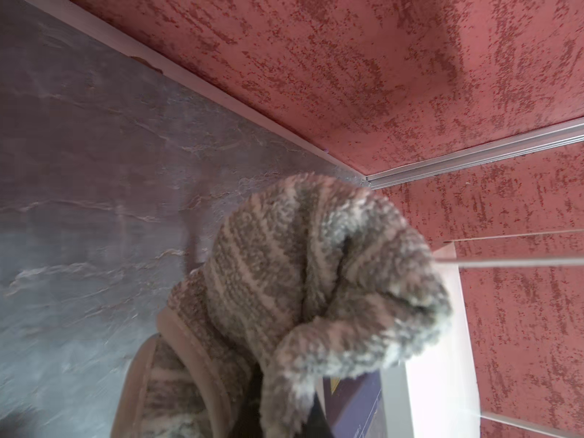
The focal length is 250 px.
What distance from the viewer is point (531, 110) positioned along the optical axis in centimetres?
42.4

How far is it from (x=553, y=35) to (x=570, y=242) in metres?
0.390

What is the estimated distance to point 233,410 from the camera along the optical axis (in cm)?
6.8

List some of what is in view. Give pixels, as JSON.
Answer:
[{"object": "cloth", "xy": [312, 284]}]

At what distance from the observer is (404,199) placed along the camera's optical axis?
2.171 feet

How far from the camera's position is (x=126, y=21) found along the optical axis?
0.209 m

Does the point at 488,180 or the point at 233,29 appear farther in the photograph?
the point at 488,180

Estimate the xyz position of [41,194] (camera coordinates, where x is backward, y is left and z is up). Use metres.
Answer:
(-0.145, 0.156, 0.014)

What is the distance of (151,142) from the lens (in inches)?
8.04

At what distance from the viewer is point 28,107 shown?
145 millimetres

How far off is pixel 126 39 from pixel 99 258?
0.603 ft

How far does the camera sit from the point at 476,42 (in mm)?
271

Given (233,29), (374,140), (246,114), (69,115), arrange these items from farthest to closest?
(374,140), (246,114), (233,29), (69,115)

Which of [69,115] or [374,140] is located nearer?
[69,115]

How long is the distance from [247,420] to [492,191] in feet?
2.210

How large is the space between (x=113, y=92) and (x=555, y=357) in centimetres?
77.2

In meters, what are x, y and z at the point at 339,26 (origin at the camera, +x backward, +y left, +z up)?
(-0.237, -0.045, 0.173)

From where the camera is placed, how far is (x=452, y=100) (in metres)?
0.374
